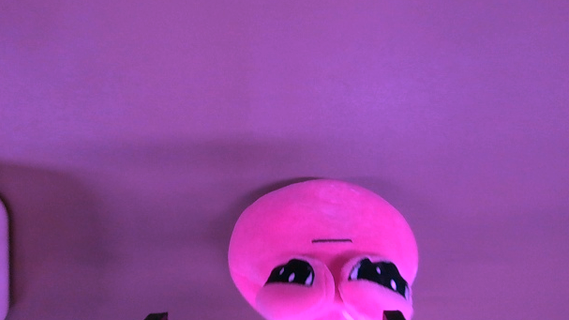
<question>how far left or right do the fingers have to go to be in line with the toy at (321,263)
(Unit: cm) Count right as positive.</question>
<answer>+2.9</answer>
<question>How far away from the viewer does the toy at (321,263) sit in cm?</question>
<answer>29.2</answer>
